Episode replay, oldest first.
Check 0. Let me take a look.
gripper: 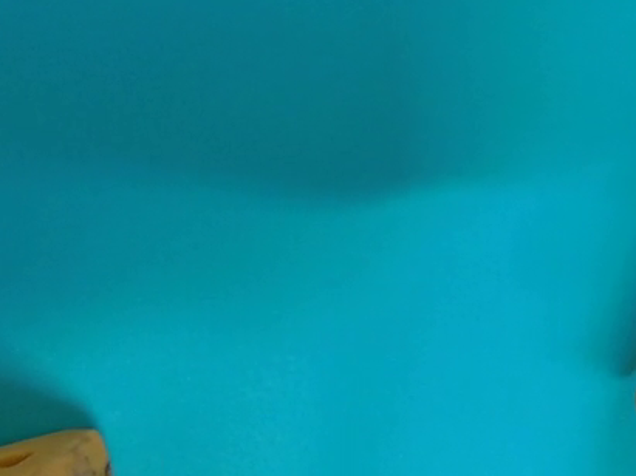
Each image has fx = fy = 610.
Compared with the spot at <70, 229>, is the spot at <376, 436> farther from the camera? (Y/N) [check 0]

Y

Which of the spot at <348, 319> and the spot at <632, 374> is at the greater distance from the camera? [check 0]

The spot at <632, 374> sits farther back.

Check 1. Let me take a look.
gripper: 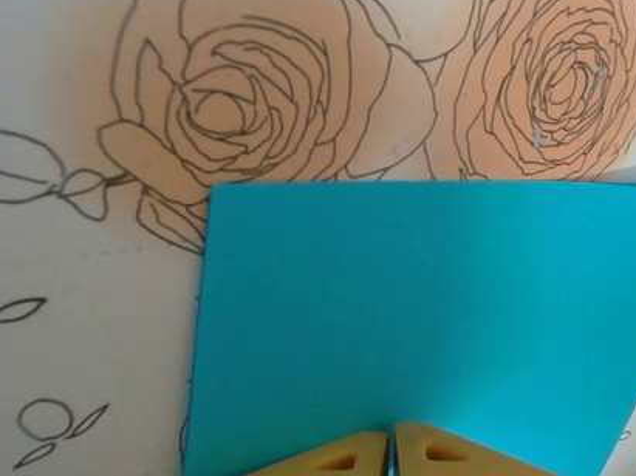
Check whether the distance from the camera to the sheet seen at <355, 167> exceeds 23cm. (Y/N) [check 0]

N

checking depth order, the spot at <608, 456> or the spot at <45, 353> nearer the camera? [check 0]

Pretty sure it's the spot at <45, 353>.

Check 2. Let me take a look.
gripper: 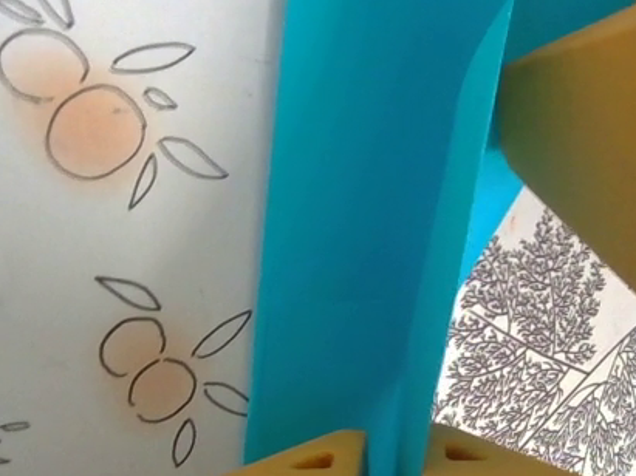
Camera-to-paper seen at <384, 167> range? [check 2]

Close to 10.0cm.

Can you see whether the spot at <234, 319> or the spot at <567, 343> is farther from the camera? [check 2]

I think the spot at <567, 343>.

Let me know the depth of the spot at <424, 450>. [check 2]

Somewhere near 7.7cm.

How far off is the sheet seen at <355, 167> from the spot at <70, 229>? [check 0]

The distance is about 4.5cm.

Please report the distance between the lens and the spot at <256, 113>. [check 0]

Depth: 9.4cm.

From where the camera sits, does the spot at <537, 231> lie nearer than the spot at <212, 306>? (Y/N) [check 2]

N

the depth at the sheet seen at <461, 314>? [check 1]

It's roughly 8.4cm from the lens.

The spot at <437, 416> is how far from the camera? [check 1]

I'd estimate 9.3cm.

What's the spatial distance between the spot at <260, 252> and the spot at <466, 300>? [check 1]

Around 3.3cm, point to point.

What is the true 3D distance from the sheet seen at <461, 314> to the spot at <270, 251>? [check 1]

It's about 3.3cm.

